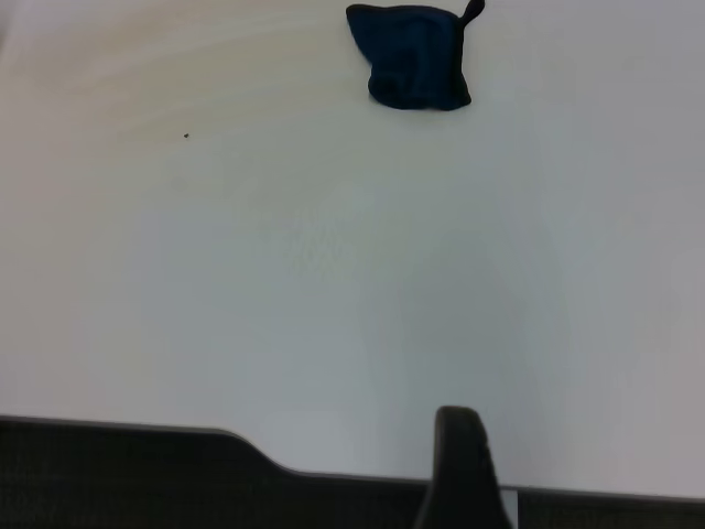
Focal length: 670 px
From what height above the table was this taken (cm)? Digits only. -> 45.7
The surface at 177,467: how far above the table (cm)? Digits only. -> 0.0
